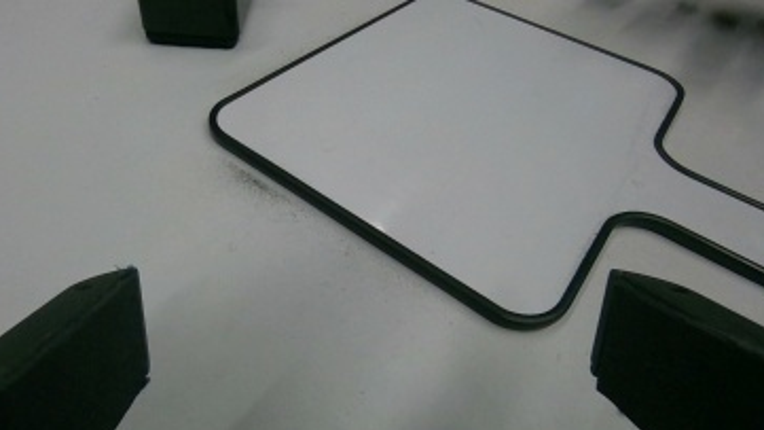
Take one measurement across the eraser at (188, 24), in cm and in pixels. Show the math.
Actual span ≈ 4.9 cm
Opposite edges: (142, 24), (238, 24)
Span in pixels = 238 − 142 = 96 px
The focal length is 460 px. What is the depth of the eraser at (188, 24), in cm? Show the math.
Depth = focal length × actual span / span in pixels = 460 × 4.9 / 96 = 23.5 cm
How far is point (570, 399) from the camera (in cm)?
13.4
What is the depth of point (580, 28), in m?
0.29
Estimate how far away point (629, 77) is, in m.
0.25
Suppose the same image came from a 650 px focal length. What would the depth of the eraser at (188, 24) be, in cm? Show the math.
Depth = focal length × actual span / span in pixels = 650 × 4.9 / 96 = 33.2 cm
